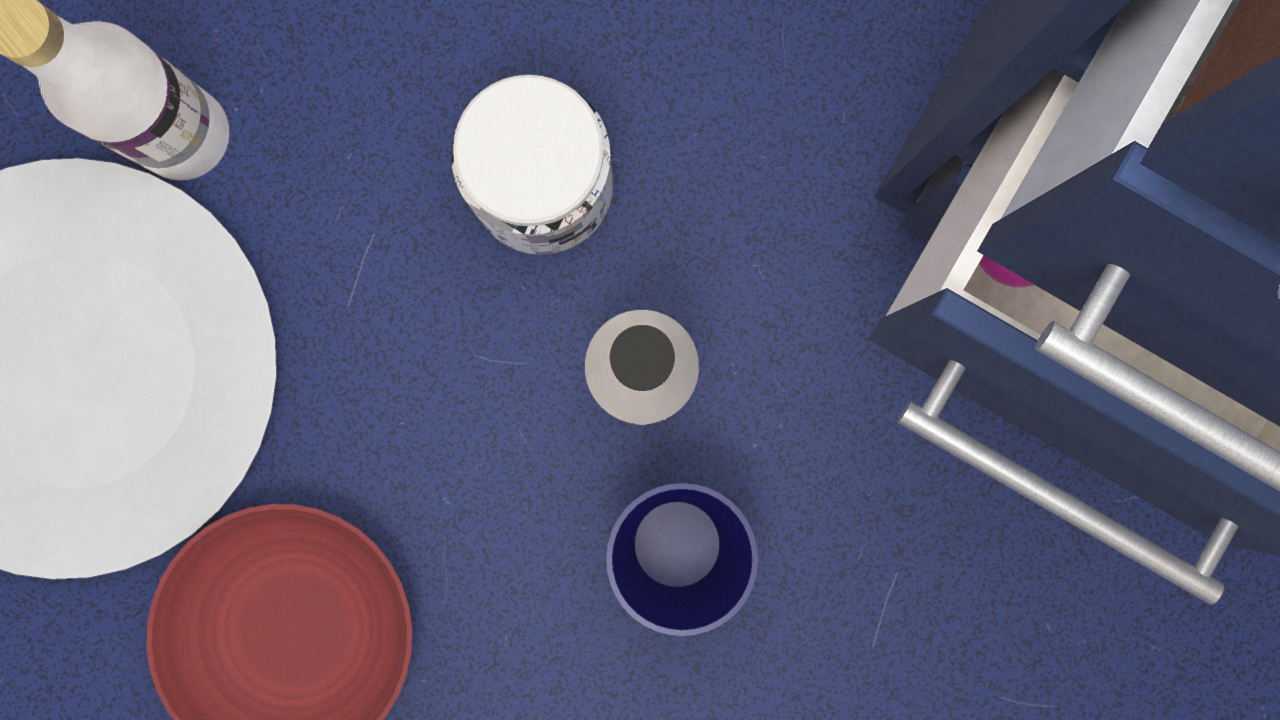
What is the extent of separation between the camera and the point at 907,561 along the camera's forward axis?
0.856 metres

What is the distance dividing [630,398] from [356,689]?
28.9cm

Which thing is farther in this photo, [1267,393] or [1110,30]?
[1110,30]

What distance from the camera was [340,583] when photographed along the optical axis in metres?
0.850

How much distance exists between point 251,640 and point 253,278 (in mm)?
223

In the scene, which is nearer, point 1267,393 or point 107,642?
point 1267,393

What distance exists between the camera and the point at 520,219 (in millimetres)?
751

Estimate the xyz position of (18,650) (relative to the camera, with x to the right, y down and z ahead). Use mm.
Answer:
(-385, 180, 852)

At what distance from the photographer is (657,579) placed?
85.1cm

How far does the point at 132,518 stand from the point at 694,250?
15.11 inches

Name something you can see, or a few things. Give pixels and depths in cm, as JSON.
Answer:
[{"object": "bottle", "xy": [641, 367], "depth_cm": 63.0}, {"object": "bowl", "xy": [279, 621], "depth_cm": 84.9}]

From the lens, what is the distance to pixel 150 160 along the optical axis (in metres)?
0.805

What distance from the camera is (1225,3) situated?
39.6 centimetres

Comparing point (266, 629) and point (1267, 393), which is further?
point (266, 629)

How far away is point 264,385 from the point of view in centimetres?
84.3

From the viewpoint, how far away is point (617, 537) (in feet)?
2.502

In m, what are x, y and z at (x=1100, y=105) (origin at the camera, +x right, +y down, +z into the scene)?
(0.151, -0.083, 0.452)

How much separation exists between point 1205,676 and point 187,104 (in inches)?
27.61
